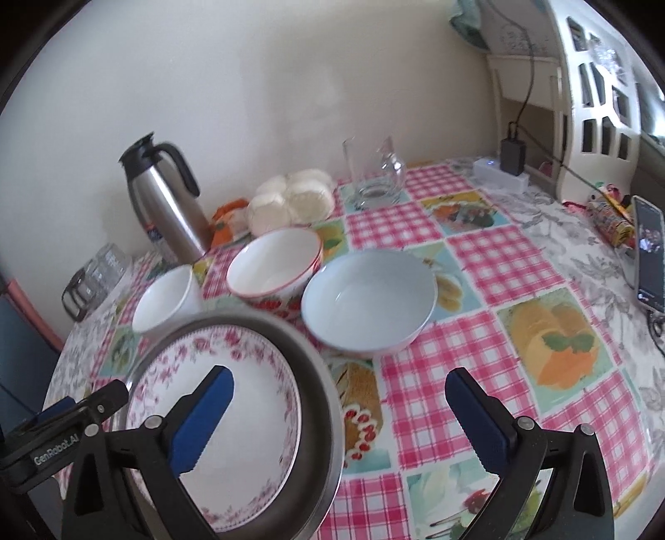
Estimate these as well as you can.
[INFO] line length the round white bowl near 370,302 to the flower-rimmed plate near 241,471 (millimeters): 186
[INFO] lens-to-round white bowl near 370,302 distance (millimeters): 239
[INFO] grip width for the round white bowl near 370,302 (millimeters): 111
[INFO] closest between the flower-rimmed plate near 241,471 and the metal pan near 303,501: metal pan
